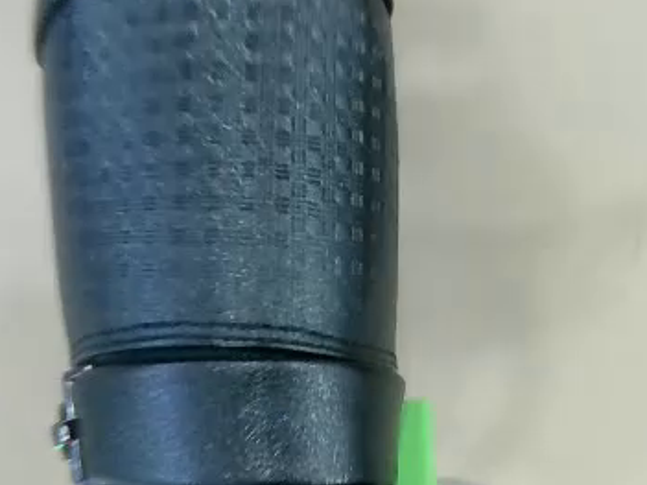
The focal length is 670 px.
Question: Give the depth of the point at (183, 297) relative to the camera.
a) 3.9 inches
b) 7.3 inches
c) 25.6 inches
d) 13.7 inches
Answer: a) 3.9 inches

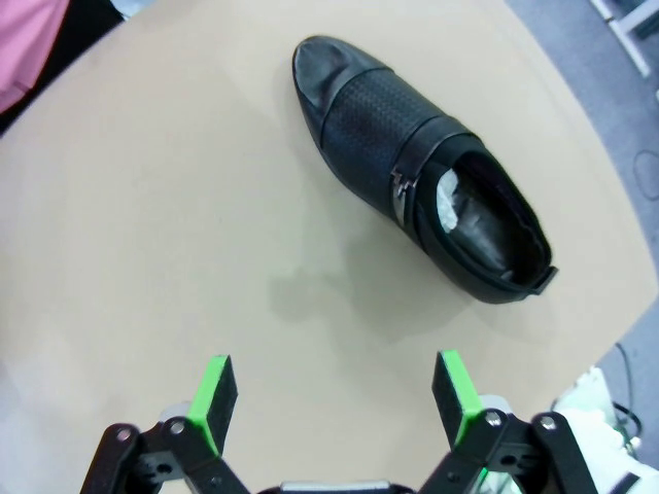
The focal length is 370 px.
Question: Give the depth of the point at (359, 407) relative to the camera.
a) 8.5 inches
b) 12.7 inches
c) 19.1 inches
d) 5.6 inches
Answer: b) 12.7 inches

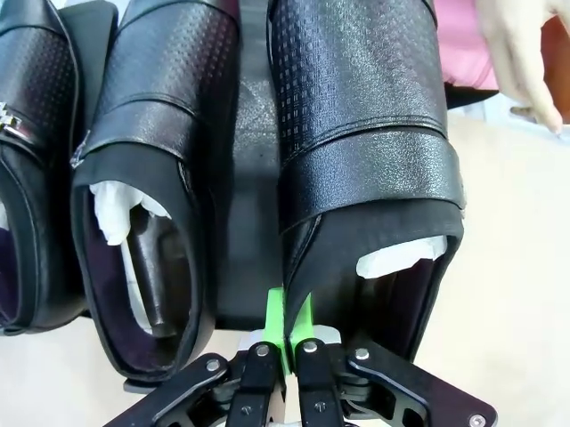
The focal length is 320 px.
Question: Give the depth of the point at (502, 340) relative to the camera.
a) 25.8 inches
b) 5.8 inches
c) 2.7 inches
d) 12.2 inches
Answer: d) 12.2 inches

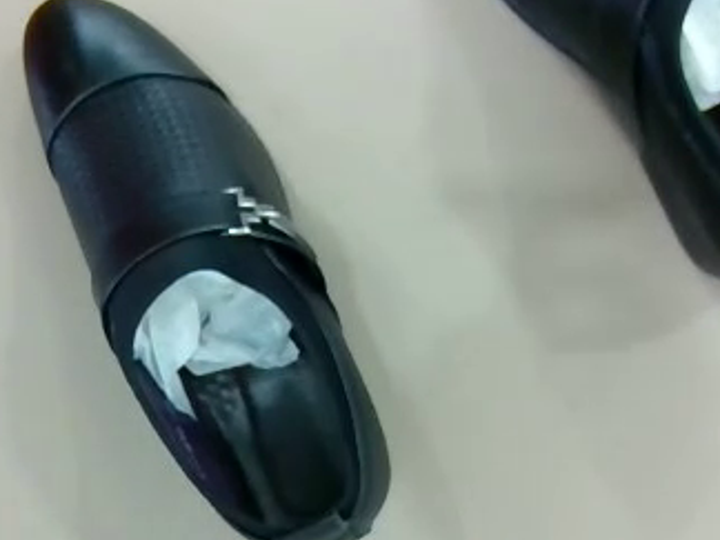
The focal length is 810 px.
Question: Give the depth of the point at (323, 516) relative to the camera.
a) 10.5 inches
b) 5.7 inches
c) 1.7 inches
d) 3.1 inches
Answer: a) 10.5 inches

